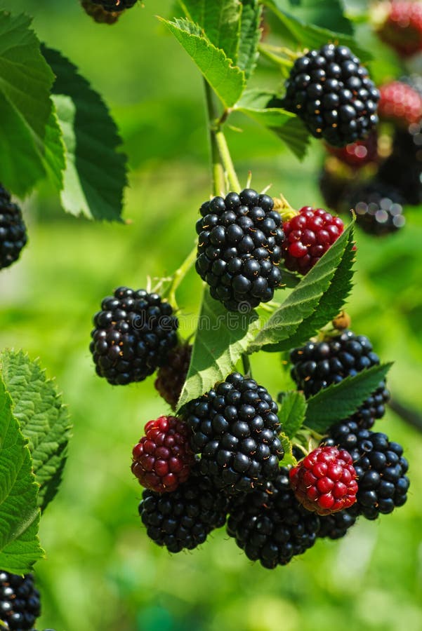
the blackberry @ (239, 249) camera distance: 25.0 centimeters
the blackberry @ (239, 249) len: 2.7 centimeters
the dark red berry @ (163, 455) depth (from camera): 24.9 centimeters
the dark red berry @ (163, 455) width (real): 1.5 centimeters
